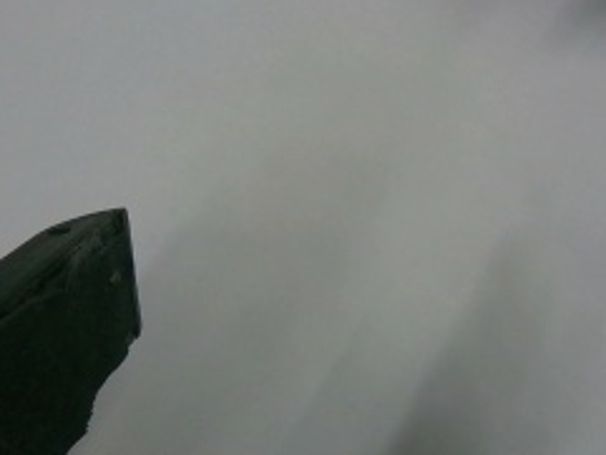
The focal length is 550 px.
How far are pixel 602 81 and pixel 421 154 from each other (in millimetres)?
79

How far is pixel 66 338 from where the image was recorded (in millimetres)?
75

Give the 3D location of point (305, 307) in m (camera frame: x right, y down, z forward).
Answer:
(0.001, 0.023, 0.160)

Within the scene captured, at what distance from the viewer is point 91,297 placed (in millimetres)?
80

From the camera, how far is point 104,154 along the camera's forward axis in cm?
18.7

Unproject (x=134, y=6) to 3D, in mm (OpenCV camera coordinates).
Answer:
(-66, -88, 220)

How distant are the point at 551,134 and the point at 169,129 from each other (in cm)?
13.3

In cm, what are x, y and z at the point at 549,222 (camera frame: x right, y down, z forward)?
(7.9, -0.2, 16.8)

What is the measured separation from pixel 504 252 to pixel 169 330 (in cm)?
10.2

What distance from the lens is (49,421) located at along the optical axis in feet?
0.232

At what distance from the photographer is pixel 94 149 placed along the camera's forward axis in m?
0.189

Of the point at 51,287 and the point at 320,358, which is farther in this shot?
the point at 320,358

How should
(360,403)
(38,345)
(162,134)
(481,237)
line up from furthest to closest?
(162,134)
(481,237)
(360,403)
(38,345)

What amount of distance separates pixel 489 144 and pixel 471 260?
45 millimetres

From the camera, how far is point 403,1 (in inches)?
8.54

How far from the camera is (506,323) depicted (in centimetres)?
15.4

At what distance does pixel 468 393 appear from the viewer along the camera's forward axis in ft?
0.479

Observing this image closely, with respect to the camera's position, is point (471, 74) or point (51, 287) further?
point (471, 74)

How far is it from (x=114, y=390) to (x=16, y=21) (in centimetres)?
15.3

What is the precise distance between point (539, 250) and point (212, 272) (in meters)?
0.100

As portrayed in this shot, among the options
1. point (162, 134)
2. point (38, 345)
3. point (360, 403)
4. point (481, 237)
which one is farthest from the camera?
point (162, 134)

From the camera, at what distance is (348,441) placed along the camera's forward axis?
142 mm

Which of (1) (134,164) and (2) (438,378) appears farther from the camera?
(1) (134,164)
